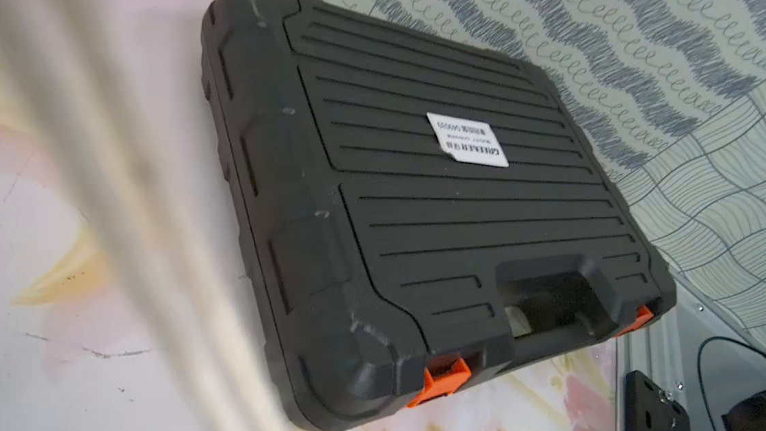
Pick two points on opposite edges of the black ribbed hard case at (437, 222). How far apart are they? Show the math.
Physical size ~ 26.6 cm
Edge pixels: (370, 18), (488, 378)
Size in the image = sqrt((488 - 370)**2 + (378 - 18)**2) = 379 px
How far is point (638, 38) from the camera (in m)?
0.468
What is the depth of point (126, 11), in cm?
34.8
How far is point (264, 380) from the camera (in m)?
0.263
